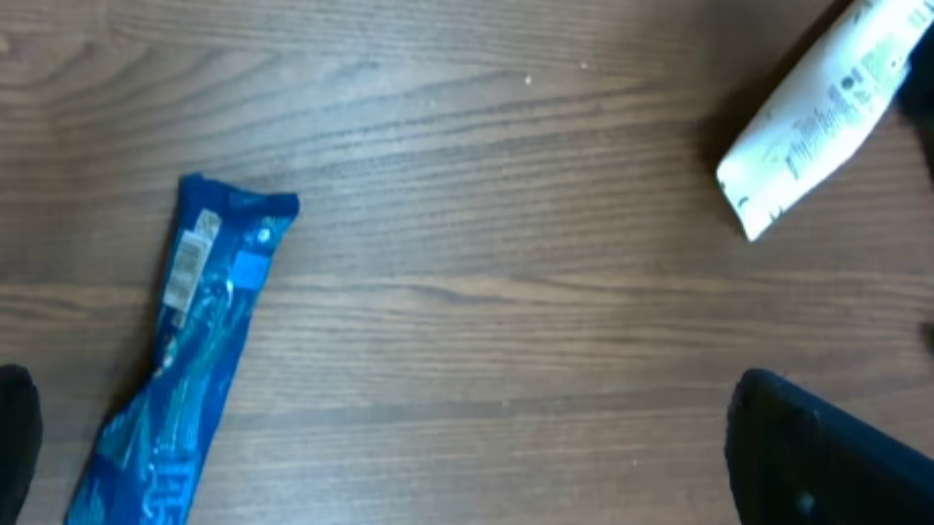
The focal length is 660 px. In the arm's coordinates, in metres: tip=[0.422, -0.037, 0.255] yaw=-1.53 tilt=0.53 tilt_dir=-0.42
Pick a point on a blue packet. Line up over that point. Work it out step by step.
Blue packet: pixel (132, 501)
Where the gripper would land: (254, 246)
Error right in the picture ≈ -0.056 m
Error up in the picture ≈ -0.121 m
Picture right, in the arm's axes = (cos(yaw), sin(yaw)) = (cos(-1.53), sin(-1.53)) = (0.041, -0.999)
Picture up, in the arm's axes = (-sin(yaw), cos(yaw)) = (0.999, 0.041)
Move = error right × picture right + error up × picture up = -0.056 × (0.041, -0.999) + (-0.121) × (0.999, 0.041) = (-0.123, 0.051) m
New position = tip + move = (0.422, -0.037) + (-0.123, 0.051) = (0.299, 0.014) m
Length of the move = √((-0.123)² + 0.051²) = 0.133 m
Lined up already (within 0.02 m)? 0.133 ≥ 0.02, so no
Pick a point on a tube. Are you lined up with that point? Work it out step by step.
Tube: pixel (811, 126)
Where the gripper would land: (254, 246)
Error right in the picture ≈ 0.326 m
Error up in the picture ≈ 0.066 m
Picture right, in the arm's axes = (cos(yaw), sin(yaw)) = (cos(-1.53), sin(-1.53)) = (0.041, -0.999)
Picture up, in the arm's axes = (-sin(yaw), cos(yaw)) = (0.999, 0.041)
Move = error right × picture right + error up × picture up = 0.326 × (0.041, -0.999) + 0.066 × (0.999, 0.041) = (0.079, -0.323) m
New position = tip + move = (0.422, -0.037) + (0.079, -0.323) = (0.501, -0.360) m
Length of the move = √(0.079² + (-0.323)²) = 0.333 m
Lined up (within 0.02 m)? 0.333 ≥ 0.02, so no
